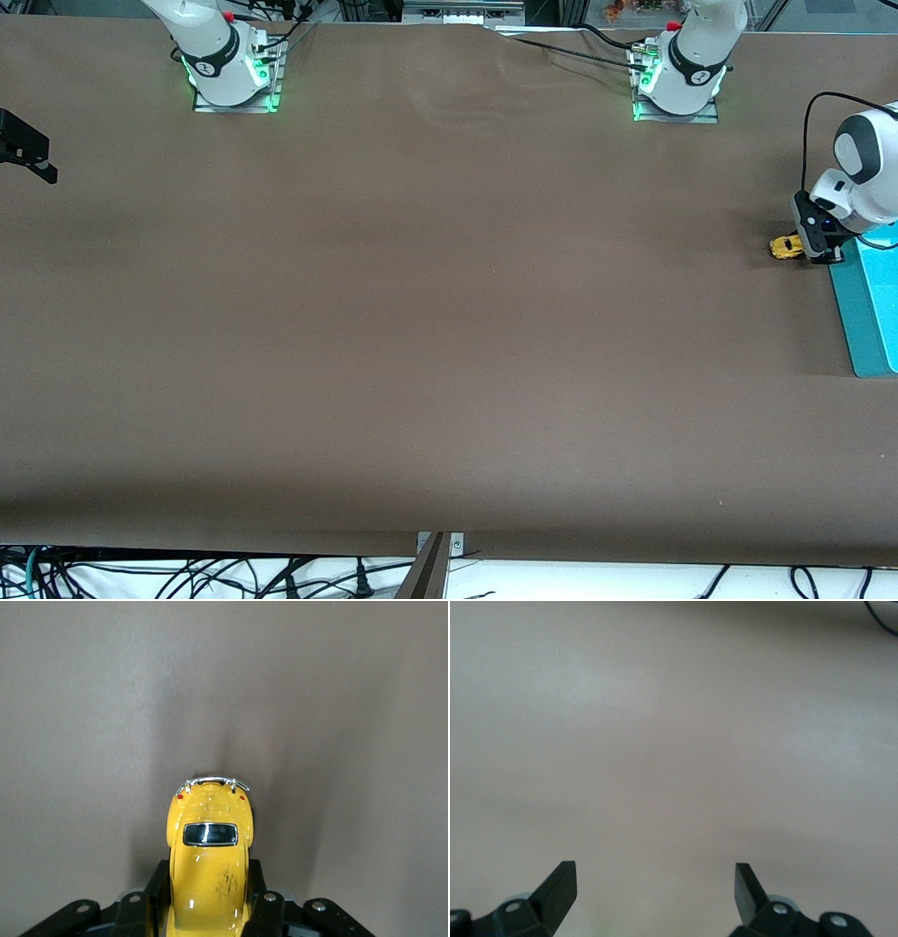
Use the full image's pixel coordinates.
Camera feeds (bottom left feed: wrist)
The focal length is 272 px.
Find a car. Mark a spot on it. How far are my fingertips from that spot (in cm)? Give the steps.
Where the fingertips would meet: at (208, 874), depth ≈ 16.4 cm
Car: at (208, 839), depth ≈ 12.4 cm
Forward = object depth - fingertip depth = 12.4 - 16.4 = -4.0 cm
Right of the fingertips ≈ 0.2 cm
Down from the fingertips ≈ -3.1 cm
Distance = sqrt(forward^2 + right^2 + down^2) = sqrt((-4.0)^2 + 0.2^2 + (-3.1)^2) = 5.1 cm
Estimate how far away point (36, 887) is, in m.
0.155
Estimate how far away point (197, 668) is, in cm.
14.3
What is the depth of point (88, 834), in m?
0.152
